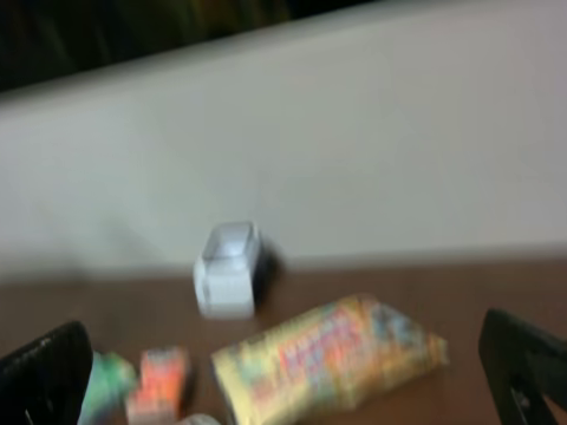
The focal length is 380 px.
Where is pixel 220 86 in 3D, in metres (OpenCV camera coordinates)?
(-0.098, -0.194, 0.589)

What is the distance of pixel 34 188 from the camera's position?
2.457 feet

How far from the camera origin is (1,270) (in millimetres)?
857

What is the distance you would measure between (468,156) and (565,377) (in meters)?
0.527

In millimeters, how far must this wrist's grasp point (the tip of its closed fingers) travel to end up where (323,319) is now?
353

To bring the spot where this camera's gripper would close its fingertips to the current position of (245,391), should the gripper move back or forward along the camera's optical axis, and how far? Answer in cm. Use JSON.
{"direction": "forward", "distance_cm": 26.1}

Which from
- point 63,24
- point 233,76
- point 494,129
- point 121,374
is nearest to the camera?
point 121,374

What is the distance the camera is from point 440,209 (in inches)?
22.68

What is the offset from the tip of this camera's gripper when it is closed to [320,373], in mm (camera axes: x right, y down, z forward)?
(37, 116, 262)

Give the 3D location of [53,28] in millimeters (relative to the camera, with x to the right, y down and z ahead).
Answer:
(-499, -399, 813)

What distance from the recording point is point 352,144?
572 millimetres

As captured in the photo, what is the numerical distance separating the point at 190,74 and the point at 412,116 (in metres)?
0.340

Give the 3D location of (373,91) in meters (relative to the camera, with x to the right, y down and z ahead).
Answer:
(0.127, -0.170, 0.539)

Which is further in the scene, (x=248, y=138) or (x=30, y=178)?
(x=30, y=178)

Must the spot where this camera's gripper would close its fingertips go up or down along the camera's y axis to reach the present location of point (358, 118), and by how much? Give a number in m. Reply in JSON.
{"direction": "up", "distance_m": 0.171}

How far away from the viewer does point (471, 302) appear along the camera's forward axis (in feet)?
1.589

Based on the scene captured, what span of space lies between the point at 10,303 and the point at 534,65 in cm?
98.2

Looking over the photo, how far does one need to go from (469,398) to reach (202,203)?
484 millimetres

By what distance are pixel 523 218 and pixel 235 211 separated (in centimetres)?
44.1

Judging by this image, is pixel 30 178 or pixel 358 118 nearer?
pixel 358 118

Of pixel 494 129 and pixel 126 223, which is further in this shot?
pixel 126 223

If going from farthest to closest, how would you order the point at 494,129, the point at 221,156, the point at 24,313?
the point at 24,313
the point at 221,156
the point at 494,129

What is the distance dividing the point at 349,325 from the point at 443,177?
0.919ft

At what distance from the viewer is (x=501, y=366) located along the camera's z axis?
87 mm

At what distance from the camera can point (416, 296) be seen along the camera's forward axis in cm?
52.2

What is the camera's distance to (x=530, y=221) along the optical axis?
551 mm

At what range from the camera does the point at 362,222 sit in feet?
2.011
